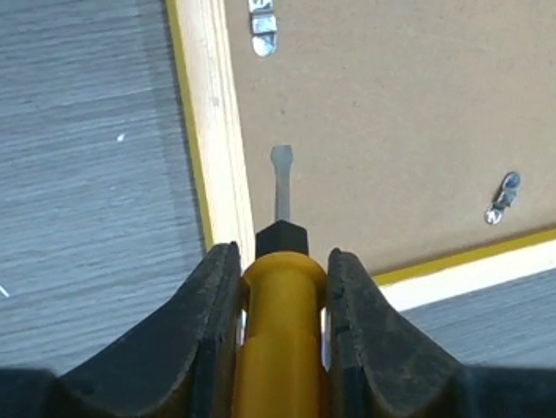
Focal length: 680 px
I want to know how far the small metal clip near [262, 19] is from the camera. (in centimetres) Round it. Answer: Approximately 22 cm.
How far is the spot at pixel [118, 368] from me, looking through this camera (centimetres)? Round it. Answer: Approximately 8 cm.
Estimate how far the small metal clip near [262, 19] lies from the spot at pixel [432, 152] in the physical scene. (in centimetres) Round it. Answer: Approximately 9 cm.
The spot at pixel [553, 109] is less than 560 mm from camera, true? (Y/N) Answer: Y.
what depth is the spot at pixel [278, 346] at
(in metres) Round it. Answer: Approximately 0.11 m.
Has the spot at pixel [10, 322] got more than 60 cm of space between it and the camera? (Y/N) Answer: N.
